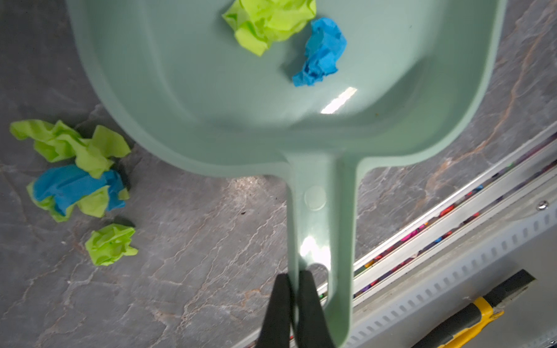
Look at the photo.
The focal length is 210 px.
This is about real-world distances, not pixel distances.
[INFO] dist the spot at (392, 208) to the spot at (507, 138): 9.2 centimeters
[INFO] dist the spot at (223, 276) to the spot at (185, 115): 12.1 centimeters
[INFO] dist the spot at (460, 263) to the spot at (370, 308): 10.2 centimeters
